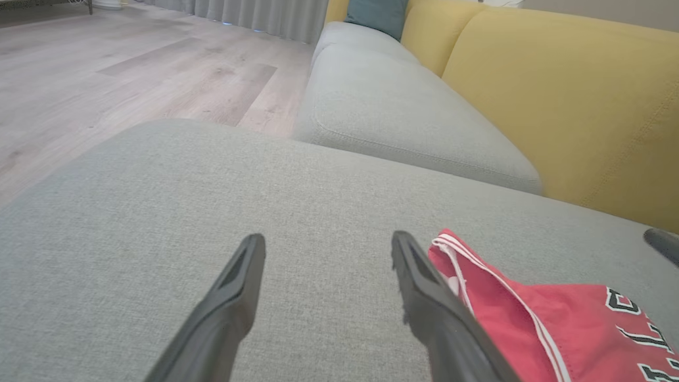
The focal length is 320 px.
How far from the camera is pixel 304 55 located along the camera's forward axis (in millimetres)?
2983

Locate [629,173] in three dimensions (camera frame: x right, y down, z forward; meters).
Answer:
(0.573, -0.036, 0.640)

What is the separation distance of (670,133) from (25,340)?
3.009 feet

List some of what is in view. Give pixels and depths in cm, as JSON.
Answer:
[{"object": "teal cushion", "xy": [378, 0], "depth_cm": 254.4}, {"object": "yellow backrest", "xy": [564, 96], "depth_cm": 80.1}, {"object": "pale wood floor", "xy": [38, 82], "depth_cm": 126.2}, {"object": "grey sofa", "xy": [366, 96], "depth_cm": 80.5}]

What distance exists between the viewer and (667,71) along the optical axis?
1.937 feet

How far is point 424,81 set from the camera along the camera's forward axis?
1119 mm

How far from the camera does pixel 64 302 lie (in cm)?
18.8

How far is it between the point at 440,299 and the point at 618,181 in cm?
79.2

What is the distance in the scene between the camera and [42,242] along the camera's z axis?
222 mm

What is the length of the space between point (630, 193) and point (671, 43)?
0.293 metres

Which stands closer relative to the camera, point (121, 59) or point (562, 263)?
point (562, 263)

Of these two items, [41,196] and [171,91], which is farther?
[171,91]

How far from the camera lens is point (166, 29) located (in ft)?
8.412

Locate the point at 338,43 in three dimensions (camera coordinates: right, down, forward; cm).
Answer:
(-0.5, -69.9, 157.6)

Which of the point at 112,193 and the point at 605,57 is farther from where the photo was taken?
the point at 605,57

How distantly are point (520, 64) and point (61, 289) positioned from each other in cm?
118.8

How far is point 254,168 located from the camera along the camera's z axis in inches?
14.45

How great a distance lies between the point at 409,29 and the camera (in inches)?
96.29
